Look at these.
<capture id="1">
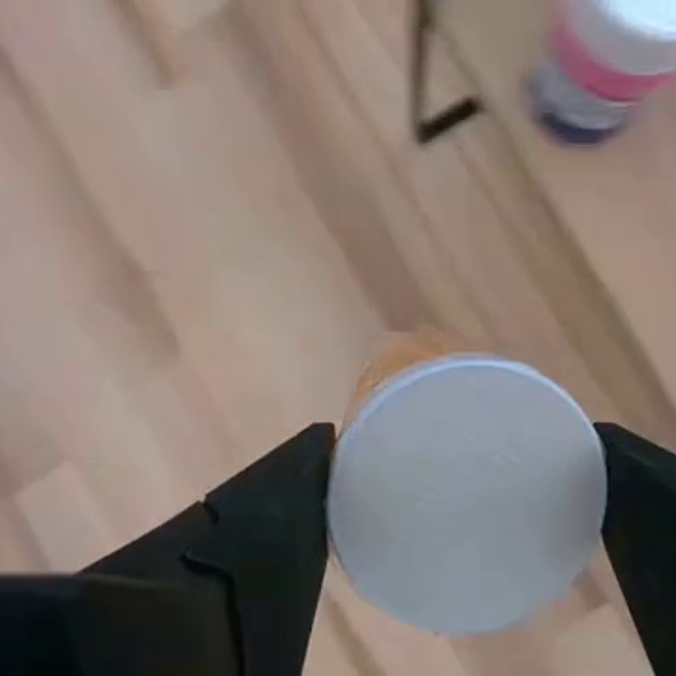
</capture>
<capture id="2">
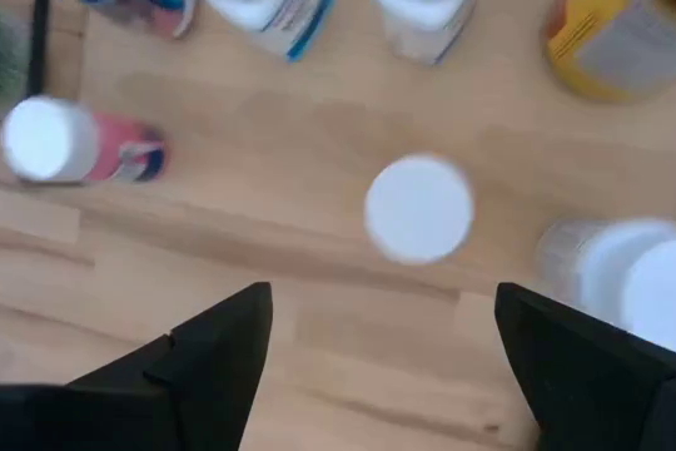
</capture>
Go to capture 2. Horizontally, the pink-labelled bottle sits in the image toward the left.
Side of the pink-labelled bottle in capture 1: right.
